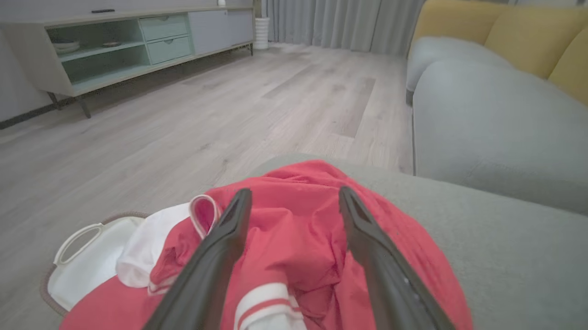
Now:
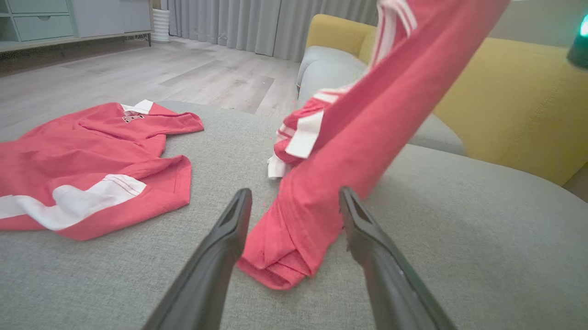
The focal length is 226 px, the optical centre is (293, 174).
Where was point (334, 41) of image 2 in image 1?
[451, 28]
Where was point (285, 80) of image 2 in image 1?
[388, 80]
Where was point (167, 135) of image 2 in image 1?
hidden
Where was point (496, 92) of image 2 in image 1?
out of view
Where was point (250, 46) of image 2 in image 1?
[345, 43]
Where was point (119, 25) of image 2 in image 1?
[227, 40]
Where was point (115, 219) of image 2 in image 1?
out of view
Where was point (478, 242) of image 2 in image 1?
out of view
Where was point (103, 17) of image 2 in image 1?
[215, 33]
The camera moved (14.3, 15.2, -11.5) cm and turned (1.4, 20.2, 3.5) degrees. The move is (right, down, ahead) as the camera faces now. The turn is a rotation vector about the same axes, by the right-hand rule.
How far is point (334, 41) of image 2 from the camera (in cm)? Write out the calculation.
In image 1: (451, 28)
Lens distortion: too large to triangulate
Depth ≈ 261.9 cm
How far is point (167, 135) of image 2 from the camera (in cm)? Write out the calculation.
In image 1: hidden, so can't triangulate
Depth ≈ 34.1 cm
